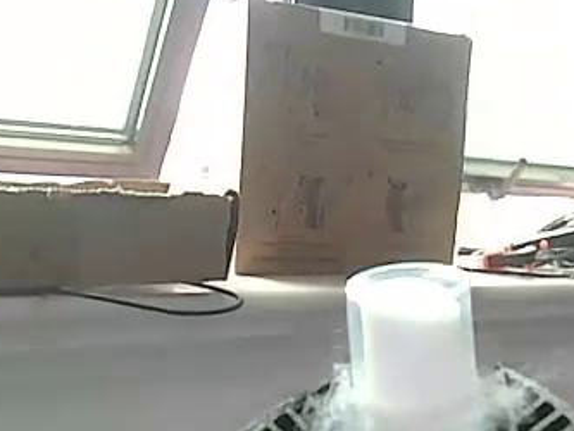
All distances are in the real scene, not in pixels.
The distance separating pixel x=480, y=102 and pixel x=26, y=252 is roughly 907 mm.
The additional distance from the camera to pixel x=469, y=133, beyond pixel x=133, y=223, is 777 mm.
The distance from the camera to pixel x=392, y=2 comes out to 744 mm.
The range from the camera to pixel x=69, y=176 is 1032 mm.
